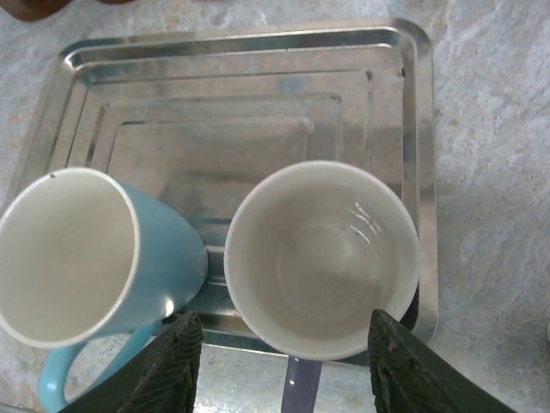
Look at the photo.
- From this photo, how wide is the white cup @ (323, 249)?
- 8.3 centimeters
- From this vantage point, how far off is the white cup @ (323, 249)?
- 23.4 centimeters
